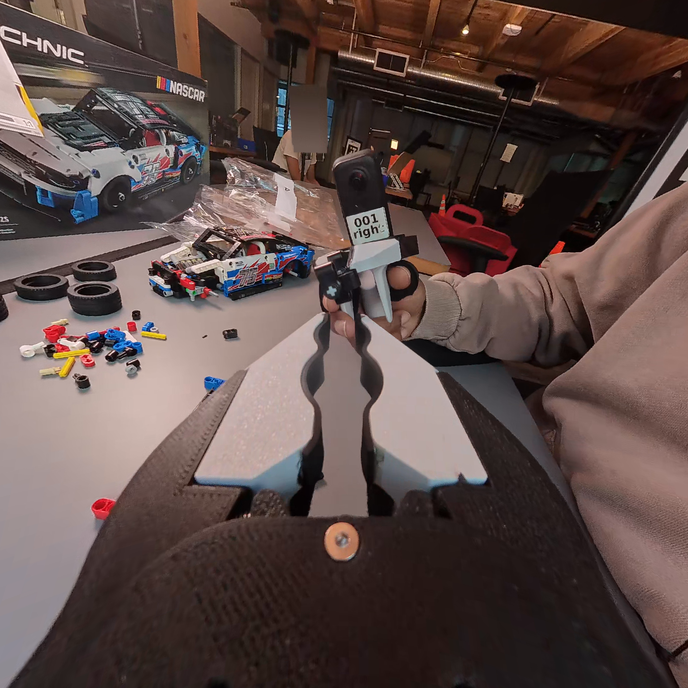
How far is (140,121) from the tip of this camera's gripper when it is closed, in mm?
593

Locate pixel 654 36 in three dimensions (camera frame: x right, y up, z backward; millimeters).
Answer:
(3803, 3764, -3531)

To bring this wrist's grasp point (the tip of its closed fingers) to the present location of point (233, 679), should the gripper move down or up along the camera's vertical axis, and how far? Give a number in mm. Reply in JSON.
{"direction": "down", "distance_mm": 57}

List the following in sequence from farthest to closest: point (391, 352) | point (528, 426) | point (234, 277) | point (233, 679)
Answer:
point (234, 277), point (528, 426), point (391, 352), point (233, 679)

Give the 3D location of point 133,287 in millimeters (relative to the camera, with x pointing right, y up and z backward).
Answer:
(-272, 73, -373)

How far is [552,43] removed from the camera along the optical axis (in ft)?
13.92

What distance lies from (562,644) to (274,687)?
3.9 centimetres

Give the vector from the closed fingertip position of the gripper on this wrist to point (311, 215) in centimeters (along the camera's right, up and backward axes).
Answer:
(-6.7, 25.5, -45.2)

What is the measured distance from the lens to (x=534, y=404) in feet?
1.15

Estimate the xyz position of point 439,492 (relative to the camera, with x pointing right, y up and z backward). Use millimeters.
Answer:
(21, -32, -62)

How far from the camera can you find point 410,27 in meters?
4.89

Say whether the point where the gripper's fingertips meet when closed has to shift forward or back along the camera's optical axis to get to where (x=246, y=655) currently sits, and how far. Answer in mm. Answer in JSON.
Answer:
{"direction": "back", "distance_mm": 114}

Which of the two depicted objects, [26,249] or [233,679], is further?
[26,249]

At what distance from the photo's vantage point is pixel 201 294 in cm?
37.7

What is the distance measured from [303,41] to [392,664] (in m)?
5.70

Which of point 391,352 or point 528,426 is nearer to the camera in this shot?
point 391,352

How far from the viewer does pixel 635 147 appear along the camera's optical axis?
4.82 meters

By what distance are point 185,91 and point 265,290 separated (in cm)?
41.6

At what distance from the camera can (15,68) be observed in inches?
13.87

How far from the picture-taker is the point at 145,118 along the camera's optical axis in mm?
486

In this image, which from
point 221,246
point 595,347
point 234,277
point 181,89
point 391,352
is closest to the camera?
point 391,352

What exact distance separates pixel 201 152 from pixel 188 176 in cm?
5.5

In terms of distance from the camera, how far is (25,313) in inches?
11.42

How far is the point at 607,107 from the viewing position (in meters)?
4.72

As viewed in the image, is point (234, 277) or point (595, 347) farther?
point (234, 277)

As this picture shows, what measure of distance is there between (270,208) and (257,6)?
263.31 inches

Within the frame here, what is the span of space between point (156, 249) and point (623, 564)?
0.65 meters
